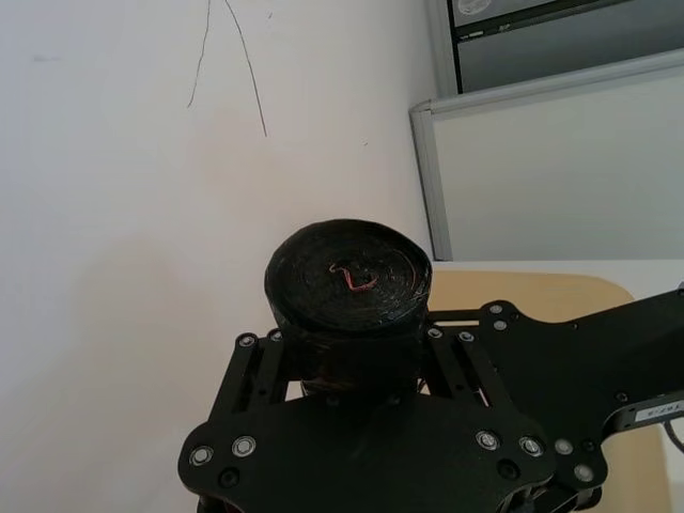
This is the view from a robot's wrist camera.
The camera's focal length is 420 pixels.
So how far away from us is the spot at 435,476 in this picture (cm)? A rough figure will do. Approx. 9 centimeters
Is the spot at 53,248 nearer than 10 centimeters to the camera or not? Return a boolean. False
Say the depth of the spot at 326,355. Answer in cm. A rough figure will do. Approx. 12 centimeters
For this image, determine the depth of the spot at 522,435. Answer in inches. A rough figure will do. Approx. 4 inches
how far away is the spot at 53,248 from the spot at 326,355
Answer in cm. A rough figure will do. Approx. 14 centimeters
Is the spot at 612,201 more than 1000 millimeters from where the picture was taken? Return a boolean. False
